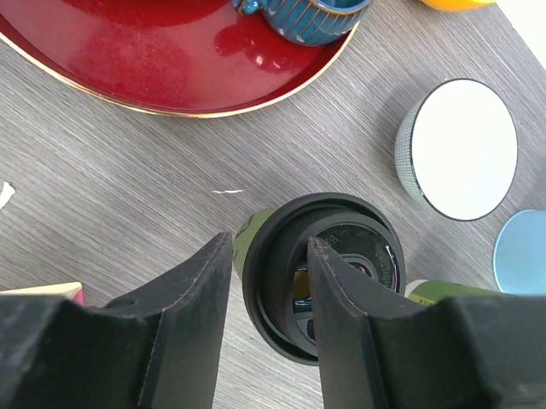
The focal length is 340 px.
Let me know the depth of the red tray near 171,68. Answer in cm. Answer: 24.0 cm
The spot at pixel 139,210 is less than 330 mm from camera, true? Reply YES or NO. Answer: YES
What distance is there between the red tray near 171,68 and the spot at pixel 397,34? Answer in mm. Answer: 208 mm
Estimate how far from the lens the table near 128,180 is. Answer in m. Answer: 0.237 m
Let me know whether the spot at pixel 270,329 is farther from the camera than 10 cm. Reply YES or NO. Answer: YES
